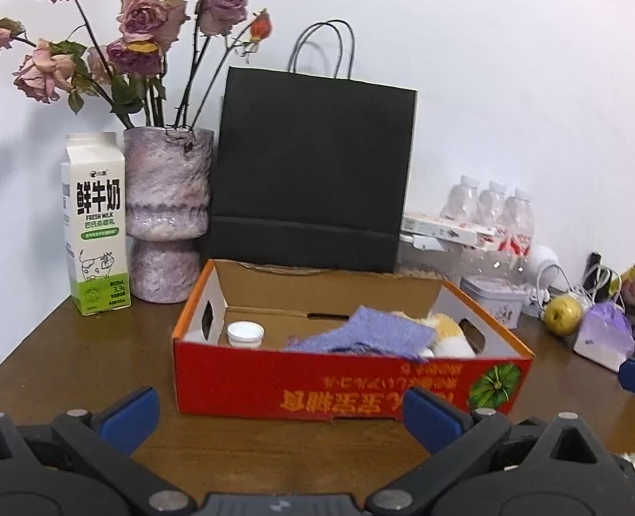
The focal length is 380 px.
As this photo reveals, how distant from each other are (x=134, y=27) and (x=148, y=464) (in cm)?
40.3

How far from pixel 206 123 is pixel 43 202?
1.018 ft

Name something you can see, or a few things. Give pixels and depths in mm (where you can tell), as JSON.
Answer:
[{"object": "white-capped bottle", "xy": [245, 334], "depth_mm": 401}, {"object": "purple cloth", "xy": [366, 336]}, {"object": "black paper bag", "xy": [309, 175], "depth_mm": 477}, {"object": "red cardboard box", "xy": [335, 390], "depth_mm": 286}, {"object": "milk carton", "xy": [96, 224], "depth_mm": 403}, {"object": "yellow-and-white plush", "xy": [447, 333], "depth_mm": 380}]

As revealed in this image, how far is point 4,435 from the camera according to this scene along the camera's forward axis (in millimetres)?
60

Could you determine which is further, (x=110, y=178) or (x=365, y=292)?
(x=365, y=292)

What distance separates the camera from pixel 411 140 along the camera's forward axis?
0.470 metres

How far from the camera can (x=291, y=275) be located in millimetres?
489

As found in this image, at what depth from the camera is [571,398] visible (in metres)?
0.366

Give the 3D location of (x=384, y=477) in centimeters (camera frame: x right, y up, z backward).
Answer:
(5.3, -15.8, -24.3)

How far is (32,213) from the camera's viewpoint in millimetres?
520

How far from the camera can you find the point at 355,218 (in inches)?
19.54

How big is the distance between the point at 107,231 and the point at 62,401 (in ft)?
0.741

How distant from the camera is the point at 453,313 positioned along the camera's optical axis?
47.3 cm

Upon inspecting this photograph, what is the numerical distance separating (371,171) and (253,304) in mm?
231

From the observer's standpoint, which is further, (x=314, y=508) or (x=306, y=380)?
(x=306, y=380)

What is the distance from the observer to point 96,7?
1.469 feet

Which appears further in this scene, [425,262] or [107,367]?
[425,262]

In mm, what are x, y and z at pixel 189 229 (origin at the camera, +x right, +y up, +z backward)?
(-161, 38, -464)
